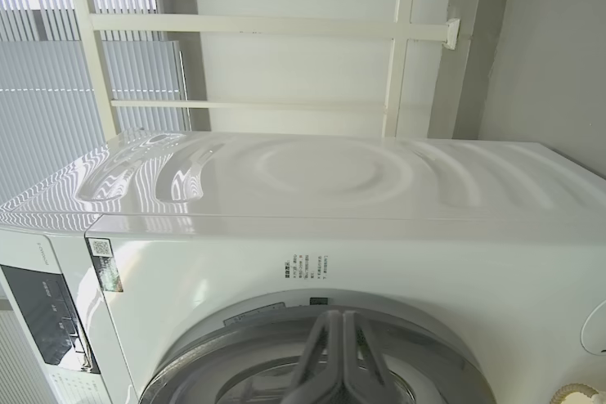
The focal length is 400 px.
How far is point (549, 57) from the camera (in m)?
0.740
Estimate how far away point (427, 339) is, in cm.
40.9
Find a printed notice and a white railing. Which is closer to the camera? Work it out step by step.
Printed notice: at (307, 265), depth ~ 41.0 cm
White railing: at (397, 30), depth ~ 100.3 cm
Compare the depths: 41.0 < 100.3
Closer: printed notice
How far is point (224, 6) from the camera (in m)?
1.012
